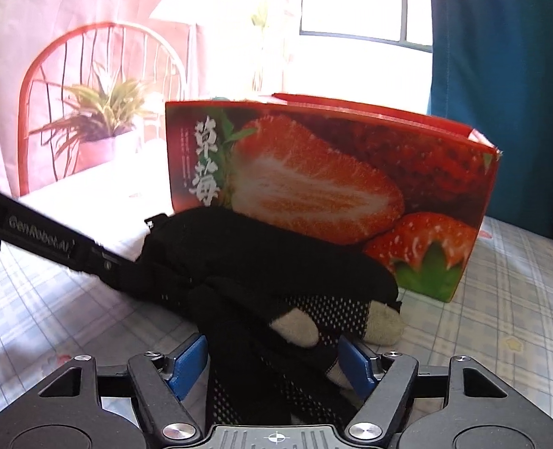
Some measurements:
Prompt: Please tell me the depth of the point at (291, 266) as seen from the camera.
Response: It's 0.209 meters away.

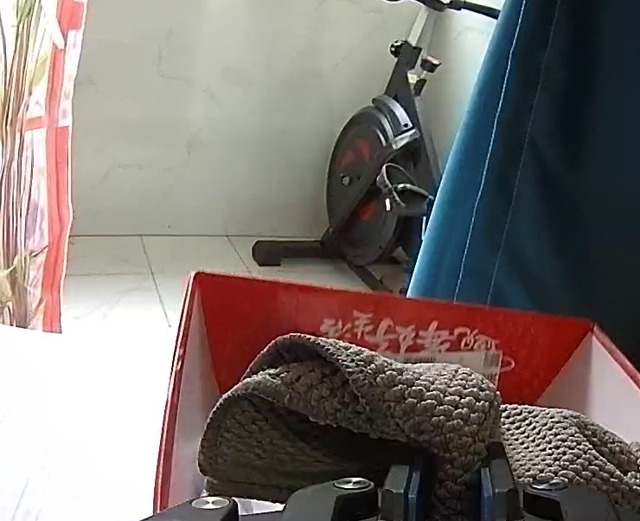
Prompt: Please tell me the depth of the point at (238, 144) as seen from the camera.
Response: It's 2.148 meters away.

